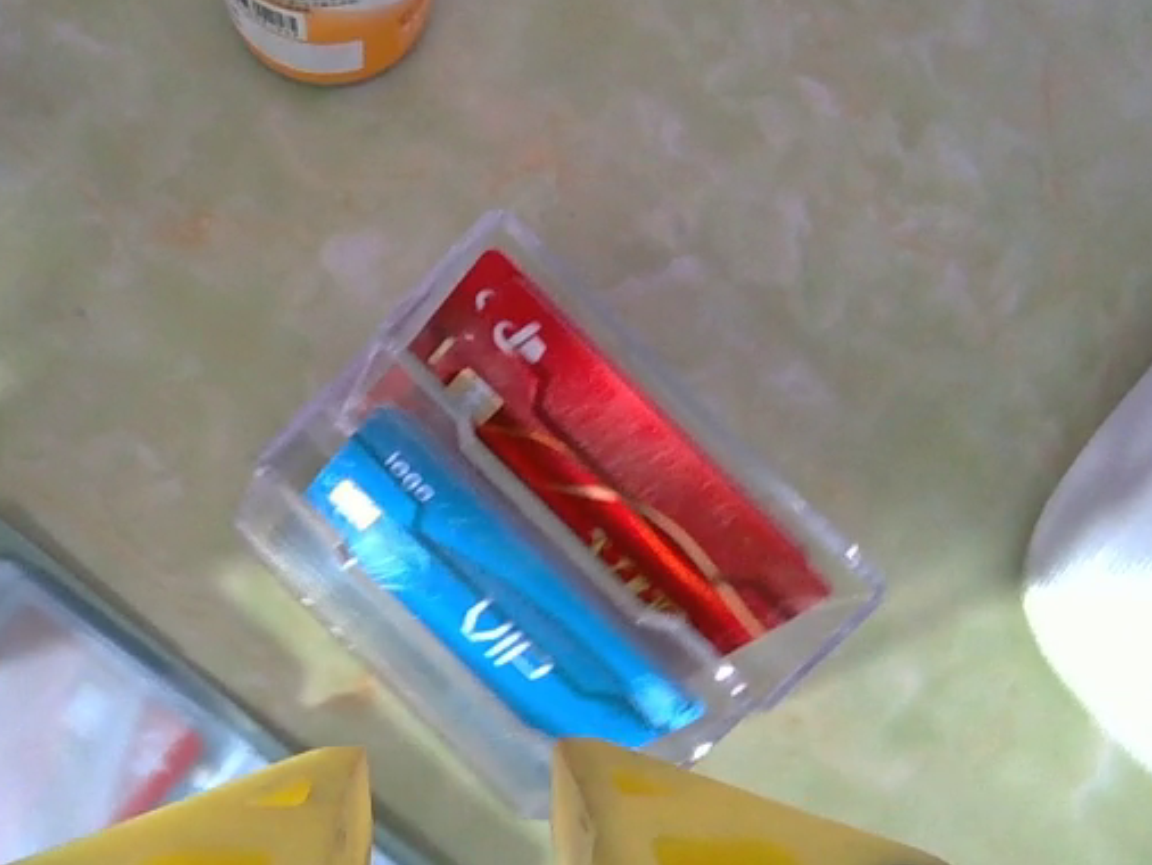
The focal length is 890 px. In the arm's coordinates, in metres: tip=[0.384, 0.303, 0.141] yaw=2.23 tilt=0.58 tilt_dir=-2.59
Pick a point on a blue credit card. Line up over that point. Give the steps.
Blue credit card: at (422, 522)
Going straight down, the gripper lands at: (428, 669)
Error right in the picture ~ -0.001 m
Error up in the picture ~ 0.033 m
Picture right, in the arm's axes = (cos(yaw), sin(yaw)) = (cos(2.23), sin(2.23)) = (-0.612, 0.790)
Picture up, in the arm's axes = (-sin(yaw), cos(yaw)) = (-0.790, -0.612)
Move = error right * picture right + error up * picture up = -0.001 * (-0.612, 0.790) + 0.033 * (-0.790, -0.612) = (-0.025, -0.021) m
Goal = tip + move = (0.384, 0.303) + (-0.025, -0.021) = (0.359, 0.282) m
Length of the move = sqrt((-0.025)**2 + (-0.021)**2) = 0.033 m
Already lined up (within 0.02 m)? 0.033 >= 0.02, so no
